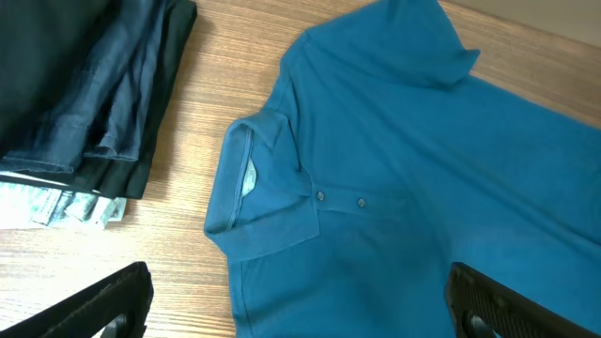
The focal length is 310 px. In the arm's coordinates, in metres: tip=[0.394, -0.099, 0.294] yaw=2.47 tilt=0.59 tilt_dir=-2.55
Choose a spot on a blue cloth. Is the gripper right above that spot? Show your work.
Blue cloth: at (80, 127)
Spot straight below the gripper: (253, 219)
Gap right in the picture: about -0.166 m
Gap up in the picture: about 0.089 m
Picture right, in the arm's axes = (cos(yaw), sin(yaw)) = (cos(2.47), sin(2.47)) = (-0.783, 0.622)
Picture up, in the arm's axes = (-sin(yaw), cos(yaw)) = (-0.622, -0.783)
Move = gap right * picture right + gap up * picture up = -0.166 * (-0.783, 0.622) + 0.089 * (-0.622, -0.783) = (0.075, -0.173) m
Goal = tip + move = (0.394, -0.099) + (0.075, -0.173) = (0.469, -0.272) m
Distance to move = sqrt(0.075^2 + (-0.173)^2) = 0.189 m
Lined up (within 0.02 m)? 0.189 >= 0.02, so no
